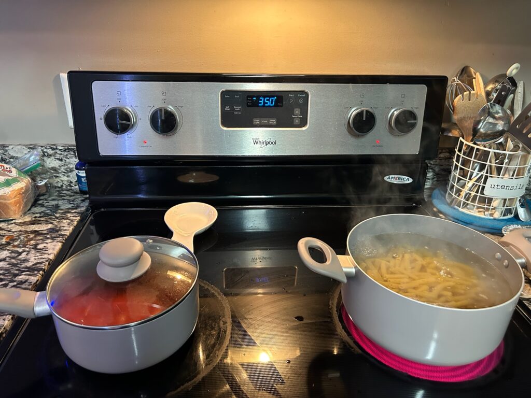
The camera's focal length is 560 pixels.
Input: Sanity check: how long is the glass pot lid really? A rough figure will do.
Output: I make the glass pot lid about 0.20 metres.
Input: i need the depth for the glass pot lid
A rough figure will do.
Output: I'd estimate 0.75 metres.
